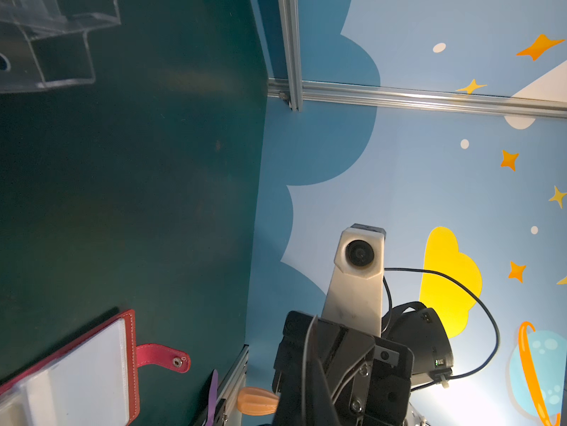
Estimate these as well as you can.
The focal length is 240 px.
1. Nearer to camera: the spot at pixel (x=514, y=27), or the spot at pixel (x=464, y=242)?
The spot at pixel (x=514, y=27).
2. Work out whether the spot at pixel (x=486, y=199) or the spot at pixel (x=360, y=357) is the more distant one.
The spot at pixel (x=486, y=199).
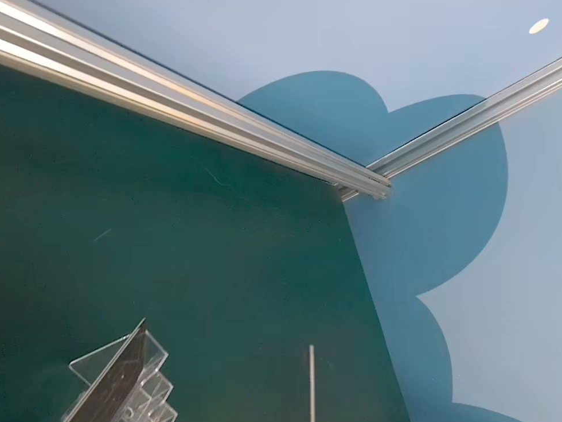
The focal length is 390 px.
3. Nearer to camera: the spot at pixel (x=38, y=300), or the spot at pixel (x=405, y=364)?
The spot at pixel (x=38, y=300).
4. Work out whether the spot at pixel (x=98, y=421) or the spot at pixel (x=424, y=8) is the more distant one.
The spot at pixel (x=424, y=8).
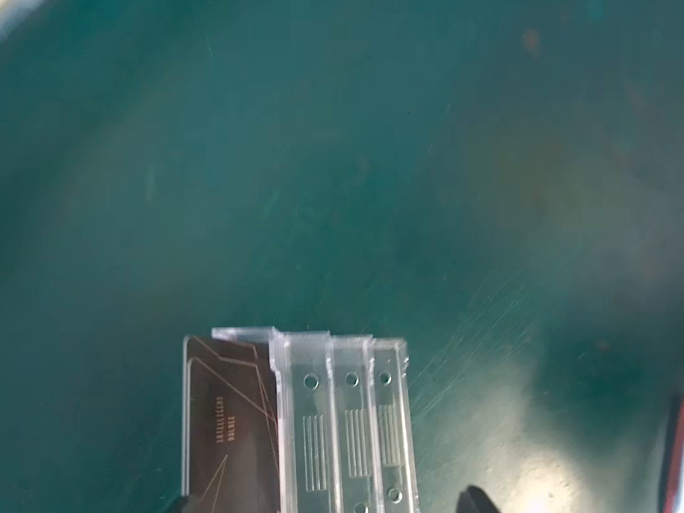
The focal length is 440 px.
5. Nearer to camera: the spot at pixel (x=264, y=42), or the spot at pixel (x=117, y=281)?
The spot at pixel (x=117, y=281).
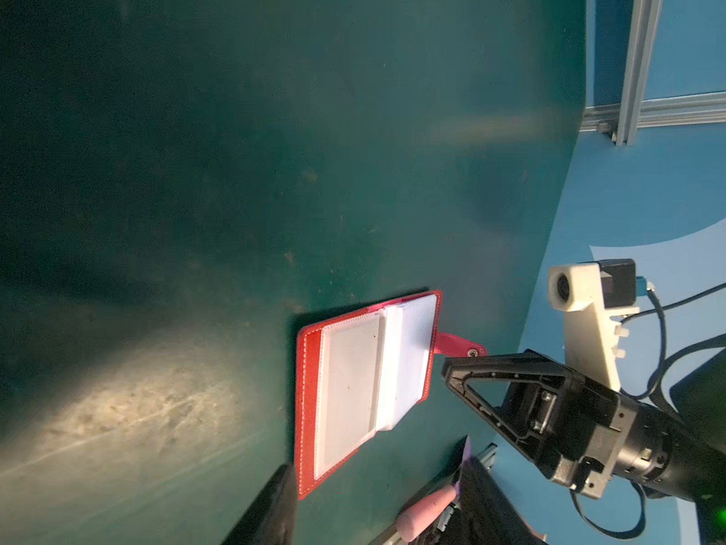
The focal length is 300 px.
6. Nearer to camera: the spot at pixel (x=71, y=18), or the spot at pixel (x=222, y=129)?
The spot at pixel (x=71, y=18).
